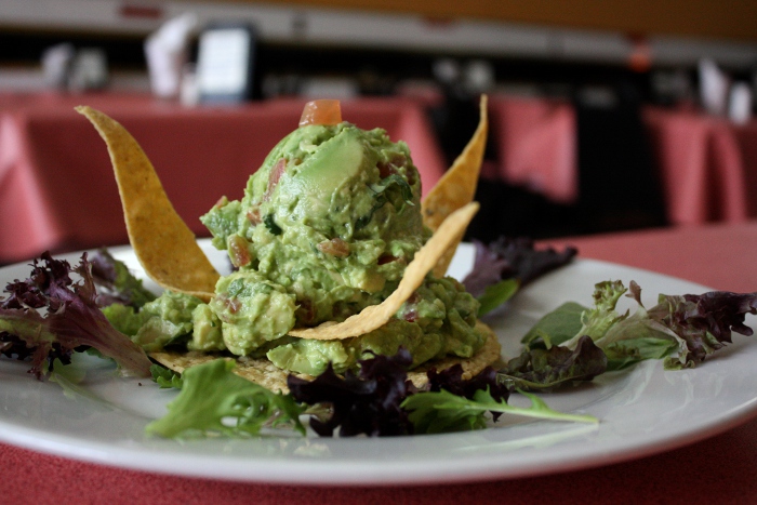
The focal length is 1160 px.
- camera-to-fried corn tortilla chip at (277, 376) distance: 419 millimeters
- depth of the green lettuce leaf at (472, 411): 368 millimeters
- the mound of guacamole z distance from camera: 428 millimeters
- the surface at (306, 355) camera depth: 422 millimeters
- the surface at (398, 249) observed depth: 429 millimeters
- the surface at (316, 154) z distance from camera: 431 millimeters
